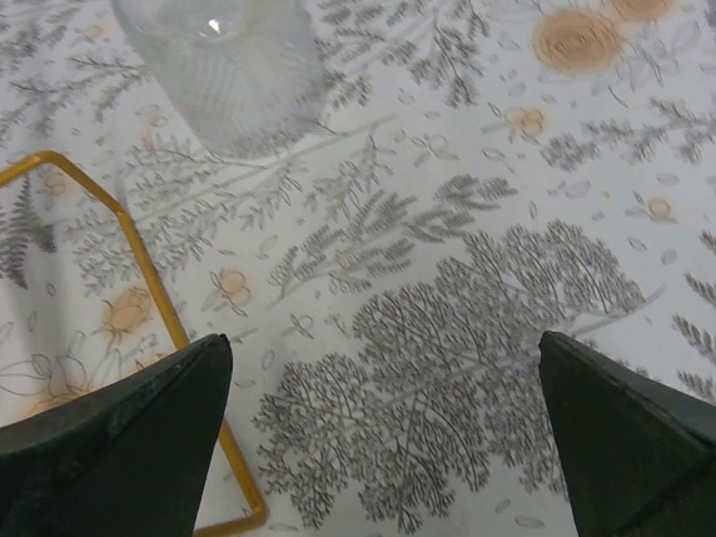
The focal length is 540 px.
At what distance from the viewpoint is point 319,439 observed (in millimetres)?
195

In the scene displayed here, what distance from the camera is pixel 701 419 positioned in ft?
0.273

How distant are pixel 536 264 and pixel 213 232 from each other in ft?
0.445

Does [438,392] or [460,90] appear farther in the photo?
[460,90]

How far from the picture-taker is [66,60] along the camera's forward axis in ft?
0.965

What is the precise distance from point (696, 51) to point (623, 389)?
21.3 cm

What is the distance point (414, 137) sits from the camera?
0.242 m

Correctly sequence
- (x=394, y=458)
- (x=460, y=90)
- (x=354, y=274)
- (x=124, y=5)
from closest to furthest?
(x=394, y=458), (x=354, y=274), (x=460, y=90), (x=124, y=5)

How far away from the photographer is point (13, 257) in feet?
0.813

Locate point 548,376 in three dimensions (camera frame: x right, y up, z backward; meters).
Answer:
(0.051, -0.029, -0.140)

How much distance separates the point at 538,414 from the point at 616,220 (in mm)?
85

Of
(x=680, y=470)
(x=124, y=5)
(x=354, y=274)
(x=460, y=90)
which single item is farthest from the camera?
(x=124, y=5)

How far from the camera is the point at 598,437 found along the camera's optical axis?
106 mm

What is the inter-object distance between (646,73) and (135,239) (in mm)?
238

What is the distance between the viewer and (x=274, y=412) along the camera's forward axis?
201 mm

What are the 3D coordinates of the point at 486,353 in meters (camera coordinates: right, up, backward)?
(0.048, -0.032, -0.198)

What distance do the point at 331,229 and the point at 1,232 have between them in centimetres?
15.4

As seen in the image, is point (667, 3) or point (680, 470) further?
point (667, 3)

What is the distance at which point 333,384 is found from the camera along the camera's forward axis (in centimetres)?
20.2

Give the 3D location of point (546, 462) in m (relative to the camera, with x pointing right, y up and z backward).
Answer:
(0.064, -0.066, -0.180)

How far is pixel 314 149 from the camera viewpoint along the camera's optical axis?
0.247 m

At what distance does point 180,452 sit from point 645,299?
0.168 m

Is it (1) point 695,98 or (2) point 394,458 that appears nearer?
(2) point 394,458
